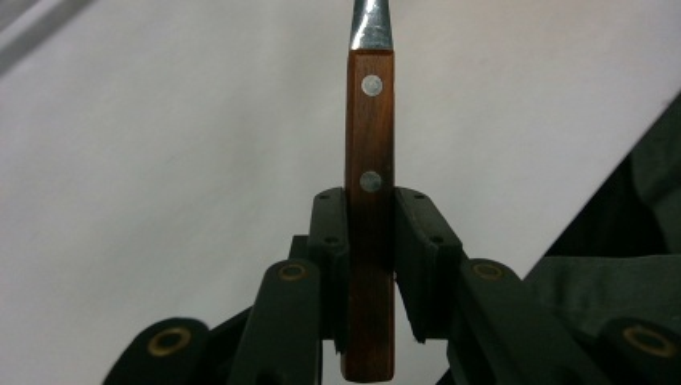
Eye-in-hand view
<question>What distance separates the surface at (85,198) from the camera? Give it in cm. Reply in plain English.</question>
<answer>13.7 cm, roughly.</answer>
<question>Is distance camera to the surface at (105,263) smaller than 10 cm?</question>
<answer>No</answer>
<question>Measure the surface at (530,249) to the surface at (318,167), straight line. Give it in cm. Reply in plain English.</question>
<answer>approx 11.1 cm</answer>
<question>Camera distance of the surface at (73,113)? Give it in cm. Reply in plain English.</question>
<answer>Roughly 13.7 cm from the viewpoint.</answer>
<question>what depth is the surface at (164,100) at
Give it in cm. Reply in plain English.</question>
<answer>About 14.3 cm from the camera.</answer>
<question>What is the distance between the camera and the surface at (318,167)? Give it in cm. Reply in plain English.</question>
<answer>About 15.3 cm.</answer>
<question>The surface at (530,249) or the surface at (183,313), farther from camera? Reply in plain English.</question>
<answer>Farther: the surface at (530,249)</answer>
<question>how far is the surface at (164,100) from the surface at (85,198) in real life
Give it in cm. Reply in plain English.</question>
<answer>They're about 5.0 cm apart.</answer>
